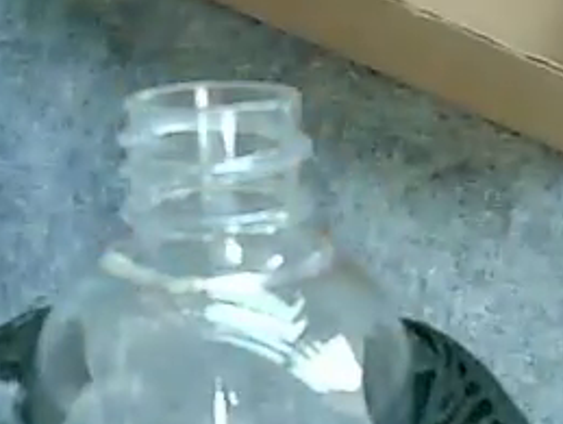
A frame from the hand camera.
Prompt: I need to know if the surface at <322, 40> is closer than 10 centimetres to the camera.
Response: no

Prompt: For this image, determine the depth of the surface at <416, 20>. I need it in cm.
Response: roughly 19.9 centimetres

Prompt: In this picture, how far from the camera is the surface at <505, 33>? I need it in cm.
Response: roughly 24.2 centimetres

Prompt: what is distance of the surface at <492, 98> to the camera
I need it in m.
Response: roughly 0.221 metres

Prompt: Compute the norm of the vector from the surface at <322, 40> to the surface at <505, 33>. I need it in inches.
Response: roughly 1.9 inches

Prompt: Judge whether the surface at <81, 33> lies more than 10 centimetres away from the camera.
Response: yes

